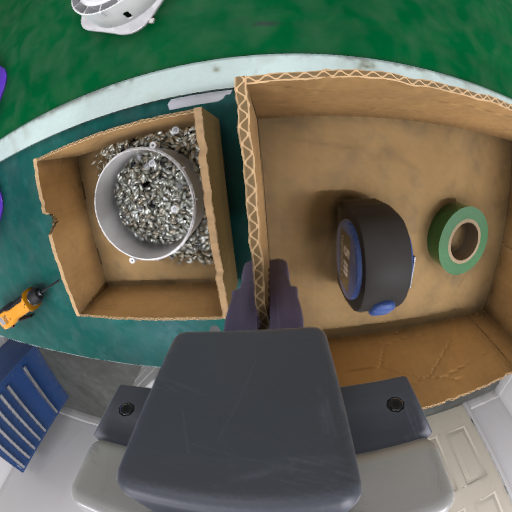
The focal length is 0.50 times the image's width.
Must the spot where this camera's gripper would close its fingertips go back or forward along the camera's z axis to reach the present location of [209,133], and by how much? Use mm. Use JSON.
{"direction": "forward", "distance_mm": 50}

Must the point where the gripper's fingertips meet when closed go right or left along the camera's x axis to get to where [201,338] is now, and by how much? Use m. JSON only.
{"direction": "left", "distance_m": 0.017}

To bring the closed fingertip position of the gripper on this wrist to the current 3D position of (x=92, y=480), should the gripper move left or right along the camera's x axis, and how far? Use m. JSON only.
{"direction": "left", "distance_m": 0.042}

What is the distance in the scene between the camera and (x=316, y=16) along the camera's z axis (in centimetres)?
20.7

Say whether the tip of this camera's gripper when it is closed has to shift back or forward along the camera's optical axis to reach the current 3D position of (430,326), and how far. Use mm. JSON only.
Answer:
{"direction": "forward", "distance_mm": 51}

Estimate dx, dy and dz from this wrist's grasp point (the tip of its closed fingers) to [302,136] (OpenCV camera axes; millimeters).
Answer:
(26, -94, -2)

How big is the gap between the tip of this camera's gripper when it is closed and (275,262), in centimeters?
1.3

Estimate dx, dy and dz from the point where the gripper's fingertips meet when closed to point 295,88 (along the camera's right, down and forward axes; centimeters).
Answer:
(0.9, -7.5, -8.3)

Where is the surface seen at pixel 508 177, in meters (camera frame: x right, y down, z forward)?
(0.251, -0.078, 0.160)

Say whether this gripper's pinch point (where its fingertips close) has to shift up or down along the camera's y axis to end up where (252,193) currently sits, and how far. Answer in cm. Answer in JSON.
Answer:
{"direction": "up", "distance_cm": 3.2}

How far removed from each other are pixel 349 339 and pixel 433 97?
21.0 centimetres

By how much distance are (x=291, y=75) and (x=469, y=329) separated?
0.933 feet

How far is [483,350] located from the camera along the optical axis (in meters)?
0.168

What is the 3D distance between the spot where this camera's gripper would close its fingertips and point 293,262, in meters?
0.043

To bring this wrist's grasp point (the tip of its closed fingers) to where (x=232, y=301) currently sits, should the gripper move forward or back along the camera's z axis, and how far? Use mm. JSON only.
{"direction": "back", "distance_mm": 47}

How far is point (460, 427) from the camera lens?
1.427 metres

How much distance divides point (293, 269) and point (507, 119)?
19.0 centimetres

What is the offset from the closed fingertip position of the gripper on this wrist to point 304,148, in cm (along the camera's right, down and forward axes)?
(2.8, -8.6, 0.2)

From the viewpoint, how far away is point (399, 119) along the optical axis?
155mm

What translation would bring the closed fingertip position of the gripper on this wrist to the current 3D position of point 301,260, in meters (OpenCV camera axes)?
(0.029, -0.006, 0.035)
